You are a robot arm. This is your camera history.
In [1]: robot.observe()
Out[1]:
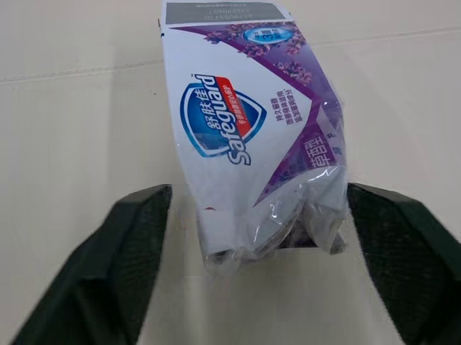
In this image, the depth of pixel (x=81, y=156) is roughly 0.131 m.
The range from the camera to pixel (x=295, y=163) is 0.090 m.
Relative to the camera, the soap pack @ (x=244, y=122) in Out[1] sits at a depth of 0.096 m.
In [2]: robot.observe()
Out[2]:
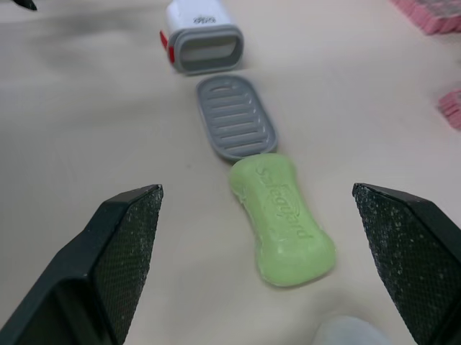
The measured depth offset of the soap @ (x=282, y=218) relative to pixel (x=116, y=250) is 0.107 m.
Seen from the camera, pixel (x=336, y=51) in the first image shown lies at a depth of 0.153 m.
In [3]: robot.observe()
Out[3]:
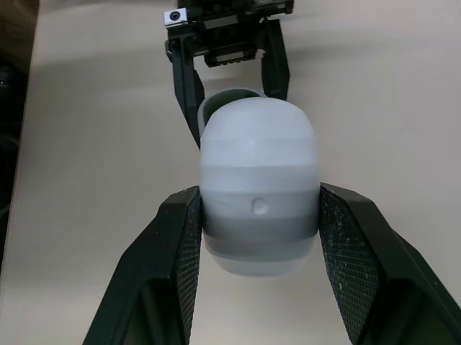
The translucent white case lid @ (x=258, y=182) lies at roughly 0.085 m from the camera.
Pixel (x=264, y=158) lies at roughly 0.086 m from the camera.
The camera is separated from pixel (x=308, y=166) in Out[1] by 0.090 m.
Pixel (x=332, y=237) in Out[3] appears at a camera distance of 0.083 m.
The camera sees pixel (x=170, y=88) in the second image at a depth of 0.257 m.
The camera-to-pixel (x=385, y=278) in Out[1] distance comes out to 0.077 m.
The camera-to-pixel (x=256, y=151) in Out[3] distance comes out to 0.086 m.
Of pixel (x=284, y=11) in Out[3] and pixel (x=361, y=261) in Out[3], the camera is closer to pixel (x=361, y=261) in Out[3].
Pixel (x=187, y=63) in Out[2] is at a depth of 0.256 m.
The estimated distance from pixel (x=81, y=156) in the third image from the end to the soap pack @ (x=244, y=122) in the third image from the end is 0.085 m.
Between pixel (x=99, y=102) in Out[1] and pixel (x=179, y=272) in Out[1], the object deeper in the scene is pixel (x=99, y=102) in Out[1].
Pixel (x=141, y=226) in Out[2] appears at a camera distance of 0.081 m.
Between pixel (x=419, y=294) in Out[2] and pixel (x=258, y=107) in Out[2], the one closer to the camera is pixel (x=419, y=294) in Out[2].
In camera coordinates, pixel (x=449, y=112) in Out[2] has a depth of 0.258 m.
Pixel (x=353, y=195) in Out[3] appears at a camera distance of 0.079 m.
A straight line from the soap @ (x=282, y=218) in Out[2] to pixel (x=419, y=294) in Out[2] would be 0.105 m long.
